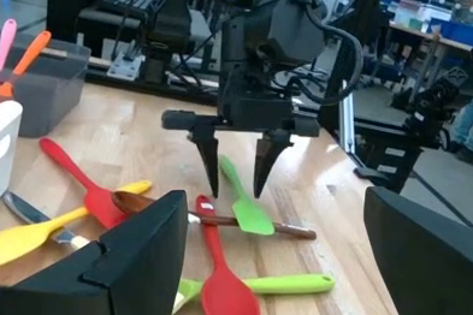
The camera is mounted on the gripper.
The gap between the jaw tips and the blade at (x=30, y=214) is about 308 mm.
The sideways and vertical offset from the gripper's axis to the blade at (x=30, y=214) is 195 mm to the left and 129 mm down.
